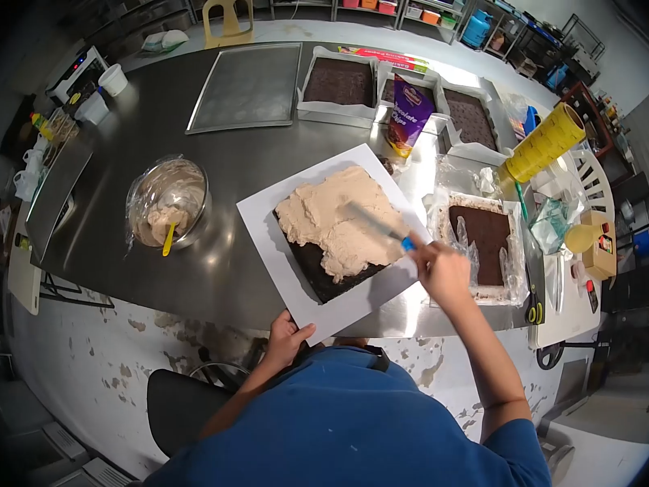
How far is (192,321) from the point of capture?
1.194 m

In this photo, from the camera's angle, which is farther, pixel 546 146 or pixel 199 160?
pixel 199 160

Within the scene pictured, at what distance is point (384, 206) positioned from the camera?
43.5 centimetres

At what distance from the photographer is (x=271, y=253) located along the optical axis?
1.446 ft

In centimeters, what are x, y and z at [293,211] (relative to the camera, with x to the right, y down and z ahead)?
(-5.3, -5.5, 42.4)

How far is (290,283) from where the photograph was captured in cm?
42.6

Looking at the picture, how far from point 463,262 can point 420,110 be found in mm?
349

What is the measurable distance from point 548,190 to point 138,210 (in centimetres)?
134.6

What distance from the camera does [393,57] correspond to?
66.2 centimetres

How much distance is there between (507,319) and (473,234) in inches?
10.17

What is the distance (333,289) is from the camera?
41.1 centimetres

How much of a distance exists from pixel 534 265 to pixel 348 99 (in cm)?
77.2

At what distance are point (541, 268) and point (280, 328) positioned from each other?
2.543ft

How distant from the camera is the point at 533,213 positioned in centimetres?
58.1

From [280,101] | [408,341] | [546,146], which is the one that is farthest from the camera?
[408,341]

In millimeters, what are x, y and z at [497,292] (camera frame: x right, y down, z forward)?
(450, 129, 526)

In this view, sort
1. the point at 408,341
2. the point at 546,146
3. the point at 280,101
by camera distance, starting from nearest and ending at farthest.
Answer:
the point at 546,146, the point at 280,101, the point at 408,341

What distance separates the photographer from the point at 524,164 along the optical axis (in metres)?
0.547

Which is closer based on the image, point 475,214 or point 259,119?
point 475,214

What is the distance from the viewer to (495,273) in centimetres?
51.2

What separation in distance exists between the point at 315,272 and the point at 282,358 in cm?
15.0

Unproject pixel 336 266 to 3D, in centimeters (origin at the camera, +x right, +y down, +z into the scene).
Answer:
(1.9, 3.7, 39.8)

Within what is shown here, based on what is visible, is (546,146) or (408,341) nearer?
(546,146)
